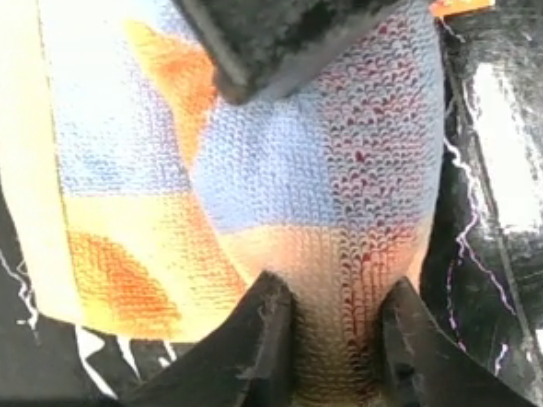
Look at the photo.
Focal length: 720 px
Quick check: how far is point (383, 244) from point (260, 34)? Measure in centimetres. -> around 6.9 cm
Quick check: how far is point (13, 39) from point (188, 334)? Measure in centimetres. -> around 7.3 cm
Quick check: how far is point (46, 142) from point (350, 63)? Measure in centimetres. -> around 7.5 cm
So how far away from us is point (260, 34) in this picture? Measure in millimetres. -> around 61 mm
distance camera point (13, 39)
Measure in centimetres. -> around 15.7 cm
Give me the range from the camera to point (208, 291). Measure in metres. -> around 0.155 m
